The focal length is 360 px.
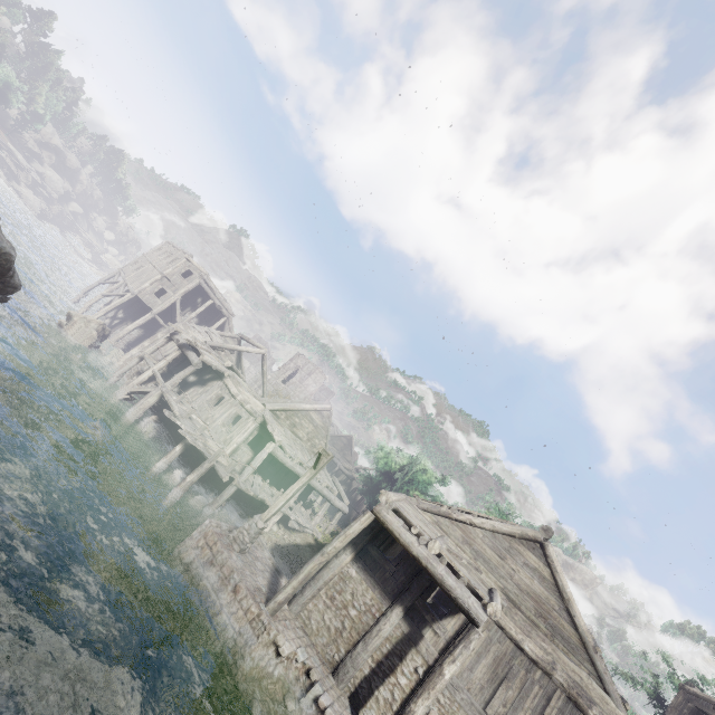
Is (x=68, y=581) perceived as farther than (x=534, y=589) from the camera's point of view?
No

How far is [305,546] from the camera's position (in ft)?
74.2

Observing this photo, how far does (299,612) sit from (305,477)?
4.74 meters

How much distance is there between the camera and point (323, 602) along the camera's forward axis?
43.5 feet

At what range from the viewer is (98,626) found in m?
7.87

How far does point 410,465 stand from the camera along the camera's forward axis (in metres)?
33.7

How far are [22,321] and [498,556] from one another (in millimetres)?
25211

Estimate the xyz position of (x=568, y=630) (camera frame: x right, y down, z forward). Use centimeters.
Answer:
(681, 883, 1155)

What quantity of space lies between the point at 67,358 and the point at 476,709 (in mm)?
24159

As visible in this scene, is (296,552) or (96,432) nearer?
(96,432)

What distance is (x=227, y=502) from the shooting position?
19734mm

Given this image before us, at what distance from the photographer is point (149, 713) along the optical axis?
7262 mm

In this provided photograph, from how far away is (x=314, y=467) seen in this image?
1417 centimetres

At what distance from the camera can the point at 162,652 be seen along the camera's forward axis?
28.7 feet

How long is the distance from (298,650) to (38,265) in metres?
38.9

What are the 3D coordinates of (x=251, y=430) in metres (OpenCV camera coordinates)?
(-5.78, 4.00, 19.56)

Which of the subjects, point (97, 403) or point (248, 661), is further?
point (97, 403)

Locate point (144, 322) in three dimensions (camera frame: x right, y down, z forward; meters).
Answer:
(-18.84, -3.11, 31.64)

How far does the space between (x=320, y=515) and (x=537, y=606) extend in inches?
601

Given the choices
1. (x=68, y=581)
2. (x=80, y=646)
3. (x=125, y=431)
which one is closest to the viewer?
(x=80, y=646)

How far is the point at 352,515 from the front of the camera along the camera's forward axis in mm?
49562

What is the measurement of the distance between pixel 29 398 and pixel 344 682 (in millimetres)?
14933

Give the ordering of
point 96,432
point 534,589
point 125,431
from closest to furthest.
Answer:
point 534,589 → point 96,432 → point 125,431
